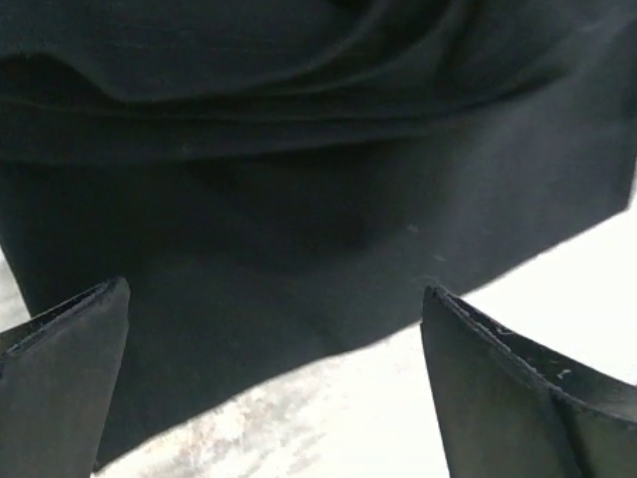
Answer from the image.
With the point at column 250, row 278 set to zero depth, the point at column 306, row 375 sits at 60mm.
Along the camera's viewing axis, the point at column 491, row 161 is 224mm out.
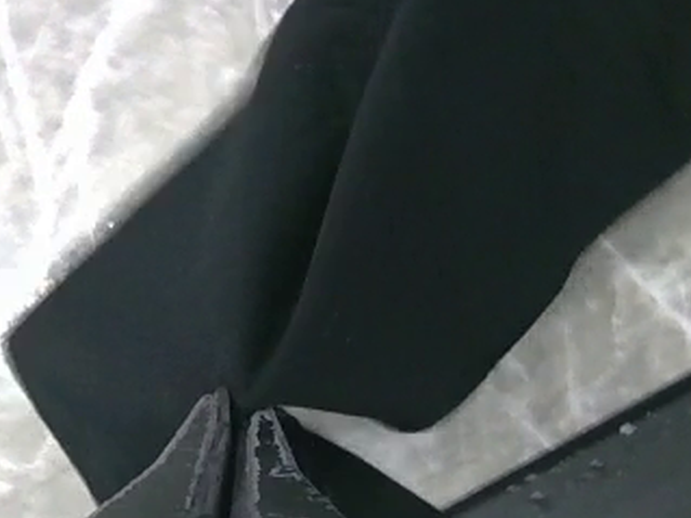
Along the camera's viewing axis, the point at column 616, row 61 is 397mm out.
